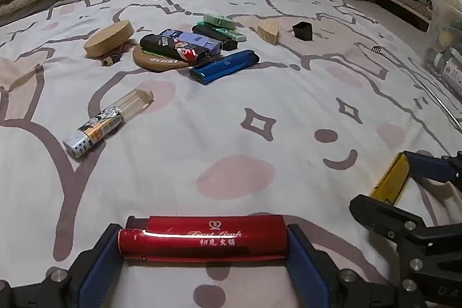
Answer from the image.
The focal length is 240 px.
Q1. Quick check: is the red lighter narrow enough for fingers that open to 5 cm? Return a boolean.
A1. True

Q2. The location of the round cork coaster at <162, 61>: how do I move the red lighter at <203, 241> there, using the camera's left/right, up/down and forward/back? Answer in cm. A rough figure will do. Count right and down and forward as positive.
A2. [-4, -14, +11]

